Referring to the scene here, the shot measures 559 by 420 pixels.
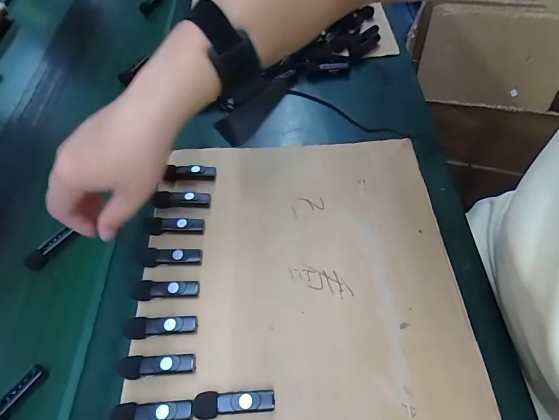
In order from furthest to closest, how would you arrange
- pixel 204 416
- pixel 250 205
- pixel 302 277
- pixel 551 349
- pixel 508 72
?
1. pixel 508 72
2. pixel 250 205
3. pixel 302 277
4. pixel 204 416
5. pixel 551 349

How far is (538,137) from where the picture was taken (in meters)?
0.592

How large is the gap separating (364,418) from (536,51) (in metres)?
0.832

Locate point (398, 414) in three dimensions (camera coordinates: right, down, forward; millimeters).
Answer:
(96, 164, 277)

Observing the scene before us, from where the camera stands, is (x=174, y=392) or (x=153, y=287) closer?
(x=174, y=392)

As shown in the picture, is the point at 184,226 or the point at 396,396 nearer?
the point at 396,396

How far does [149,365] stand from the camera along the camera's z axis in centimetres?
29.3

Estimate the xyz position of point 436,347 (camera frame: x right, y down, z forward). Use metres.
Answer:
(0.136, 0.119, 0.297)

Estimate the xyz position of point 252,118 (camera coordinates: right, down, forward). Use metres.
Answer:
(-0.023, -0.079, 0.298)

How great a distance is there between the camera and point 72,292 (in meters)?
0.380

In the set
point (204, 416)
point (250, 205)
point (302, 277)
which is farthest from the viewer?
point (250, 205)

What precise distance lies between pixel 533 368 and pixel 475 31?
0.715 meters

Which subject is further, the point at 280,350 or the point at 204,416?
the point at 280,350

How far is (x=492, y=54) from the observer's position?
2.505 ft

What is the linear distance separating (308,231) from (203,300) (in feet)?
0.420

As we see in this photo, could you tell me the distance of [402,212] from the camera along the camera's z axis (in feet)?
1.215

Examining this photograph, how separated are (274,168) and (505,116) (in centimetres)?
43.8

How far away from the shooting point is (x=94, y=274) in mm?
378

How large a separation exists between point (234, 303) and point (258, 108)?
18.0 centimetres

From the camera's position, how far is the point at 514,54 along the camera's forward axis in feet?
2.462

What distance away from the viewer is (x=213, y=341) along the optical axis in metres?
0.308

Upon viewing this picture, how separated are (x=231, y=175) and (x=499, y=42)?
0.713 meters

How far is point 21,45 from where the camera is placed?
0.773 m
